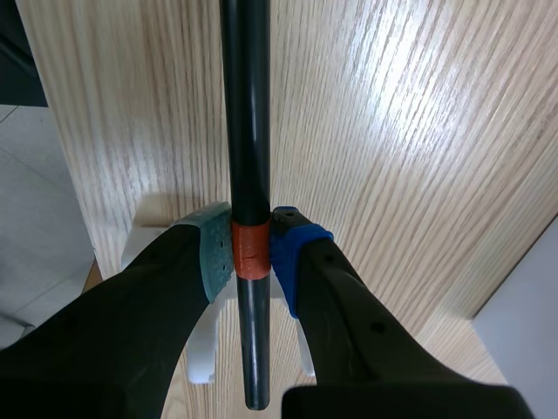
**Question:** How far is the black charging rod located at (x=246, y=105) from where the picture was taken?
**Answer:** 8.9 cm.

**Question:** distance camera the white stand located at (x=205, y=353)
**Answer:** 12.3 cm.

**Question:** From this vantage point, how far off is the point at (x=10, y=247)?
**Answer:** 106.0 cm.

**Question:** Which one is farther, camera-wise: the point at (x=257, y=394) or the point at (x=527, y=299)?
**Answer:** The point at (x=527, y=299).

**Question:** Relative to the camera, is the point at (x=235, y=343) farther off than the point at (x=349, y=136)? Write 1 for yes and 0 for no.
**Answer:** 1

